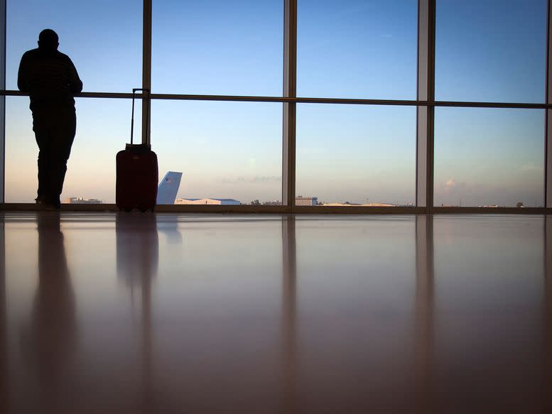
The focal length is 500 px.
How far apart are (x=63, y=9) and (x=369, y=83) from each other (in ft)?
10.3

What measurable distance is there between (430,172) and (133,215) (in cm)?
316

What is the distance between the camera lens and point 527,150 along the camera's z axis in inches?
214

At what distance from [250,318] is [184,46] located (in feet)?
16.7

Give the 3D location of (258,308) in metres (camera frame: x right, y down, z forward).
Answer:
(-0.01, 0.07, 0.34)

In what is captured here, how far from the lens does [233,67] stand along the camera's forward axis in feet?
16.6

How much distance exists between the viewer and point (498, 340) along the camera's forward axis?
0.25 meters

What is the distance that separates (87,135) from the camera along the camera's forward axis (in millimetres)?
4876

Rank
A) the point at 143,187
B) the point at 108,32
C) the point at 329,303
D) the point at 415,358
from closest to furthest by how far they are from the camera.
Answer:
the point at 415,358 < the point at 329,303 < the point at 143,187 < the point at 108,32

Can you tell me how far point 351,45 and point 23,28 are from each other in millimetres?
3291

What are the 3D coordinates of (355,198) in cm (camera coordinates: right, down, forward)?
(83, -9, 518)

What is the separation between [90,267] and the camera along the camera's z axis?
59 centimetres

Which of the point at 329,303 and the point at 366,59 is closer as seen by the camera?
the point at 329,303

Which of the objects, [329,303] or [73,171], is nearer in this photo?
[329,303]

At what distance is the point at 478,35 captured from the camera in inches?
214

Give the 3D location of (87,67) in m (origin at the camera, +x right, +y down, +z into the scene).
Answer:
(-1.85, -1.37, 4.91)

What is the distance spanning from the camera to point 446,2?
525 cm

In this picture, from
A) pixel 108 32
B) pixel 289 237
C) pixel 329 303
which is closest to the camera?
pixel 329 303

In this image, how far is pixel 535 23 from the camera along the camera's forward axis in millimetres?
5497

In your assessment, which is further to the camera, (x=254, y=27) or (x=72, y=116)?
(x=254, y=27)

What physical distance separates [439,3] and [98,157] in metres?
3.85

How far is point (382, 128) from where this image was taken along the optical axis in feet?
17.0

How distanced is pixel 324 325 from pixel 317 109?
191 inches
